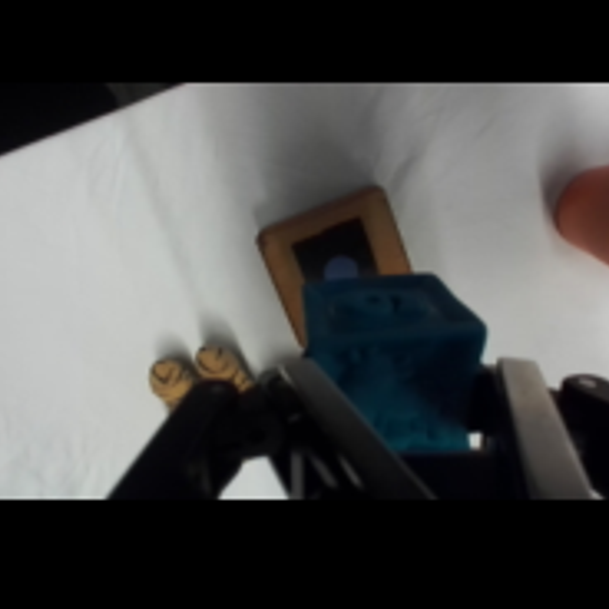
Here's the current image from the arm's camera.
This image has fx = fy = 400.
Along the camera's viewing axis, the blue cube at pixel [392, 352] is 12.1 centimeters out.
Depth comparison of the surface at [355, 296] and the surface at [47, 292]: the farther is the surface at [47, 292].
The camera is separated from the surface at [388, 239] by 25.2 centimeters.
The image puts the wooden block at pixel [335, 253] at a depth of 25.6 centimeters.
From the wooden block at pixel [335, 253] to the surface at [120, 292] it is 17.1 centimeters.
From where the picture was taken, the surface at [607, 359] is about 30.7 centimeters away.
